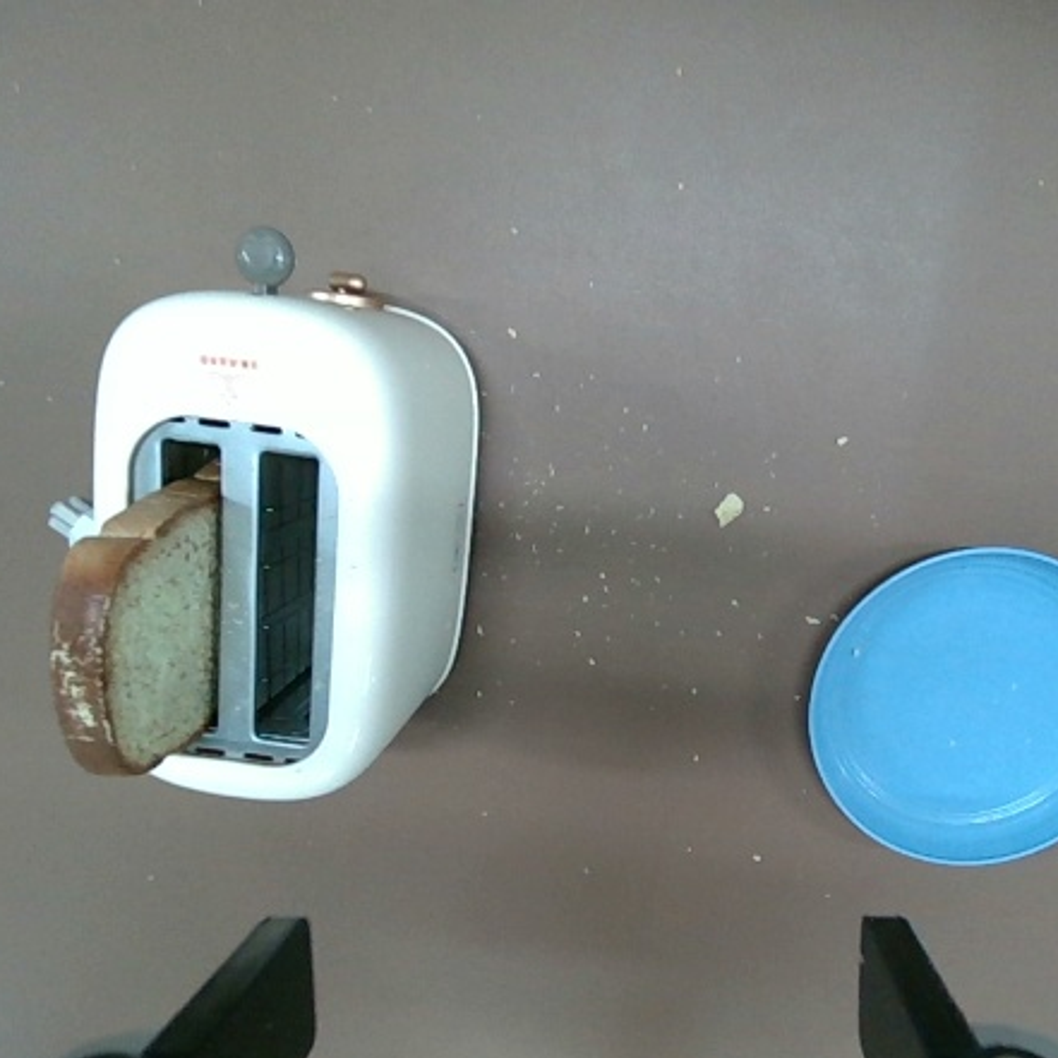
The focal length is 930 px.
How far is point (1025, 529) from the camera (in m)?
0.538
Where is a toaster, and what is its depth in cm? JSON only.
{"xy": [329, 401], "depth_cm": 37.2}
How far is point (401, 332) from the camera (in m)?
0.437
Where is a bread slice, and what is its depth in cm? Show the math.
Pixel: (137, 598)
Edge pixels: (131, 774), (137, 503)
Size in pixels = √((137 - 131)² + (774 - 503)²) = 271 px
Physical size ≈ 10.4 cm
Depth = focal length · physical size / size in pixels = 930 · 10.4 / 271 = 35.7 cm
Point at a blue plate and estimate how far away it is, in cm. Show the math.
Pixel: (980, 694)
Edge pixels: (980, 550), (980, 862)
Size in pixels = 862 - 550 = 312 px
Physical size ≈ 19.5 cm
Depth = focal length · physical size / size in pixels = 930 · 19.5 / 312 = 58.1 cm
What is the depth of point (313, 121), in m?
0.494
